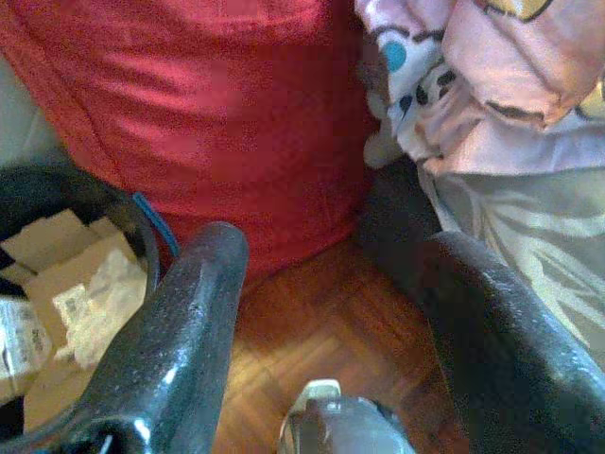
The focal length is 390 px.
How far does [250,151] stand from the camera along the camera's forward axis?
16.92 inches

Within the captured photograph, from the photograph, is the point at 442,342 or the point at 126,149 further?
the point at 126,149

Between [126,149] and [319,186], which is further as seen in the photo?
[319,186]

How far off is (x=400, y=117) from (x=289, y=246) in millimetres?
303

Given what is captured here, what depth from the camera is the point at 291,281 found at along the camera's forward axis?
685mm

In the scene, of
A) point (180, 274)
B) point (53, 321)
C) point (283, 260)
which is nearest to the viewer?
point (180, 274)

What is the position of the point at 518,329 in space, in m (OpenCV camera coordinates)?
(0.035, 0.017, 0.062)

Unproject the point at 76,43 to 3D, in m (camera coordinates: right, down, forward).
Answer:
(-0.154, -0.125, 0.257)

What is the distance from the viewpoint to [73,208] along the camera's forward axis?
0.478 meters

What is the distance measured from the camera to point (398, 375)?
0.608 metres

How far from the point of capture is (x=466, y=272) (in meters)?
0.078

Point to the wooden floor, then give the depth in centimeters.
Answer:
[313,323], 64.9 centimeters

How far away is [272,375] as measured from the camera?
0.606 meters

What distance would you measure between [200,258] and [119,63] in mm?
265

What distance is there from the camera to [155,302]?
0.066 meters

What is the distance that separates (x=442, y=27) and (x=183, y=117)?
241mm

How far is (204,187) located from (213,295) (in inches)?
14.86

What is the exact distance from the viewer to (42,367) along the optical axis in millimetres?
468
